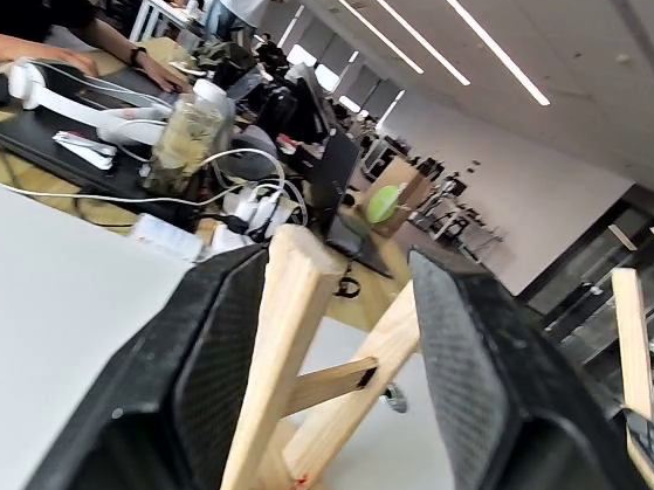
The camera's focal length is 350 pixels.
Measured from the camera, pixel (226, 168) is 25.9in away.
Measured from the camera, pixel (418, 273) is 3.5in away.
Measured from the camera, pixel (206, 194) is 25.5in away.
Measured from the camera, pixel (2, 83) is 21.4in away.
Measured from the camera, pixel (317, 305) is 7.0in away.
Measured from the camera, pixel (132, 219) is 20.6in away.
